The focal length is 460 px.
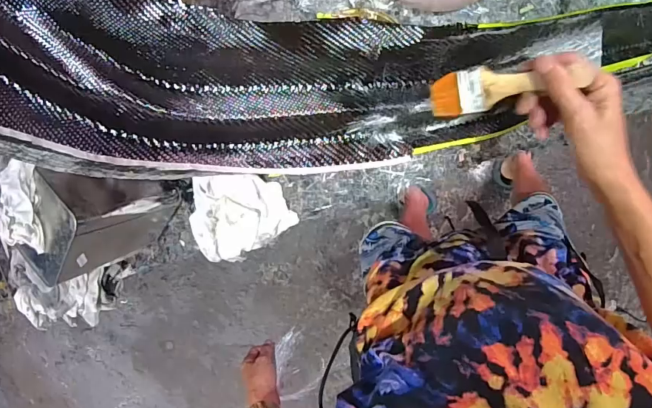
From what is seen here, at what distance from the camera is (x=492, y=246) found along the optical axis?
1.988 feet

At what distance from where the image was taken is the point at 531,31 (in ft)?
1.338

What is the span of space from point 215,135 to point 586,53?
1.431ft

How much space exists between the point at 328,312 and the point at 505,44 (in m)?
1.254

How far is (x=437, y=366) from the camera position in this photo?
0.374 metres

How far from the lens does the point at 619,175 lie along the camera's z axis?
0.317 m

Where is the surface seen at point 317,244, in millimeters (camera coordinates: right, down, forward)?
(-29, 131, 1463)

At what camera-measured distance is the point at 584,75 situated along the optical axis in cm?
32.3

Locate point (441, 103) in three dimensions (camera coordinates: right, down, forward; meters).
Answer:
(0.106, -0.094, 0.406)

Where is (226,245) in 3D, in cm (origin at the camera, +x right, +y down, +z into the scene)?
(-14.9, 6.1, 66.4)

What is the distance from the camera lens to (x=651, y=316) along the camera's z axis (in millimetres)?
334

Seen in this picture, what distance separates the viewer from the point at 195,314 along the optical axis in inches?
63.63

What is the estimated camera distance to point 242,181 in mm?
627

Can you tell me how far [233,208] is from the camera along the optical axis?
2.088 ft
